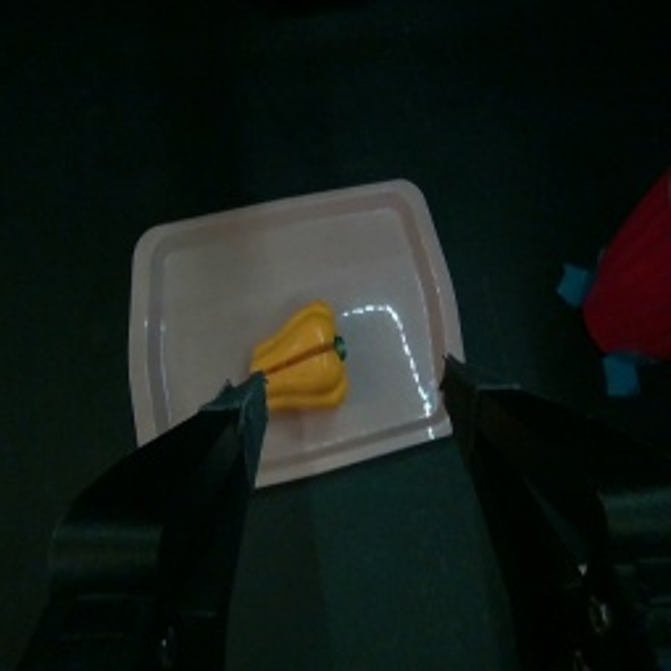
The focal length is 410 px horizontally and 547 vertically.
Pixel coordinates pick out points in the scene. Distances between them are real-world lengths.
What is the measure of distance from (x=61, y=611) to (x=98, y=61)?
37.5 cm

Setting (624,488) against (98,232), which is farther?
(98,232)

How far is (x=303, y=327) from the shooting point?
25.6cm

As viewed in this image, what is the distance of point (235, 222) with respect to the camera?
0.997 ft

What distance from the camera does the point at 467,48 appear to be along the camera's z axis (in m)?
0.380

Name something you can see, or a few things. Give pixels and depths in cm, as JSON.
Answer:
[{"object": "squash", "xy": [303, 361], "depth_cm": 25.1}, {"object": "plate", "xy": [209, 290], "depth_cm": 29.3}]

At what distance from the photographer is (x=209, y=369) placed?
0.910 feet

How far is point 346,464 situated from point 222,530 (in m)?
0.158

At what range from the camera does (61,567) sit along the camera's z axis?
7.0cm

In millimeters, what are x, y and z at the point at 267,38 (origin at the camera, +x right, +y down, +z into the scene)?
(-61, -198, 364)

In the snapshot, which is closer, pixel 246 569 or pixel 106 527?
pixel 106 527

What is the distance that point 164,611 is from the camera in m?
0.071

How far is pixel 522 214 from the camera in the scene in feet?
1.090

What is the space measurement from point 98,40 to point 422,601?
41.4 centimetres

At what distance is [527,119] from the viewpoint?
0.361 m

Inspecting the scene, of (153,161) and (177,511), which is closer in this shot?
(177,511)

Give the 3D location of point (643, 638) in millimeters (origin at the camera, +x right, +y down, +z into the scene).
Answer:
(48, 36, 64)

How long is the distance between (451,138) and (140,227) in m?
0.255
